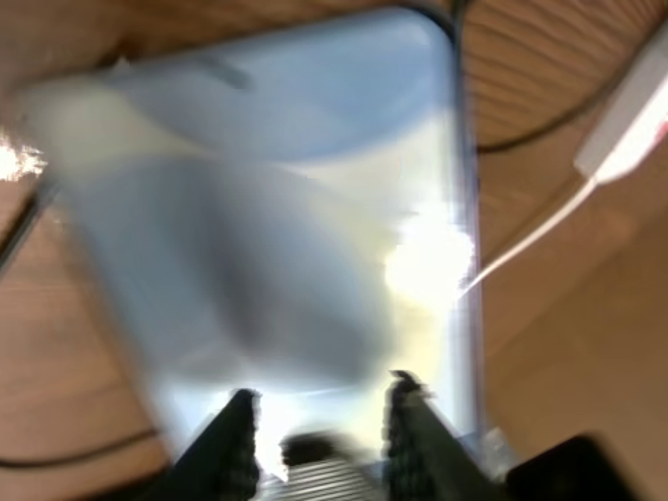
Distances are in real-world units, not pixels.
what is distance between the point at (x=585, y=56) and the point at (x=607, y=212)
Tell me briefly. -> Just about 13.3 inches.
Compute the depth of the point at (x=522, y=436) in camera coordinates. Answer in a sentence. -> The point at (x=522, y=436) sits about 33.7 inches away.
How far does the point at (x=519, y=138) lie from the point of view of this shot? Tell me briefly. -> 12.3 inches, roughly.
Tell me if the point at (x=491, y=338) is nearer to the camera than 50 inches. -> Yep.
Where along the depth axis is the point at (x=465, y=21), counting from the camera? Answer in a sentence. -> I'd estimate 8.1 inches.
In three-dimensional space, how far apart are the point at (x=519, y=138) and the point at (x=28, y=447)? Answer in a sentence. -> They're about 14.9 inches apart.
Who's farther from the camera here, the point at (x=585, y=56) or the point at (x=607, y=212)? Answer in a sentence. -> That would be the point at (x=607, y=212).
